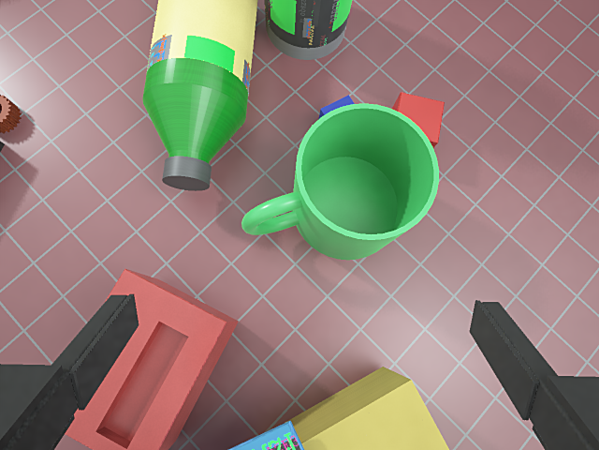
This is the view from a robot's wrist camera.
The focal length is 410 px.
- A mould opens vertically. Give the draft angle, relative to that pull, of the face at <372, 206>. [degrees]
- 90 deg
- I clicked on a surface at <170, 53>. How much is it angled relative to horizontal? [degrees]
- 19 deg
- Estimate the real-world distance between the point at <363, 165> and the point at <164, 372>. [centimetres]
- 19.4cm
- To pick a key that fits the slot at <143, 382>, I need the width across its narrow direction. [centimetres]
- 1.8cm
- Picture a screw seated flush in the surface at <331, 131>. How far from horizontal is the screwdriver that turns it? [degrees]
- 0 deg
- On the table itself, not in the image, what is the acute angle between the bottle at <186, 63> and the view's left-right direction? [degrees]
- 86 deg
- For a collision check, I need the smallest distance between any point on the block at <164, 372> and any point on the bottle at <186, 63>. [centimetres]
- 6.0cm
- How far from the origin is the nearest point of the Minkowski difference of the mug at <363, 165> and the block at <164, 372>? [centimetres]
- 5.1cm
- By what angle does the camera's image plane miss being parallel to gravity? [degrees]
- 77 deg
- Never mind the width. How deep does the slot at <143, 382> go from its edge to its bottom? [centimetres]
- 1.0cm
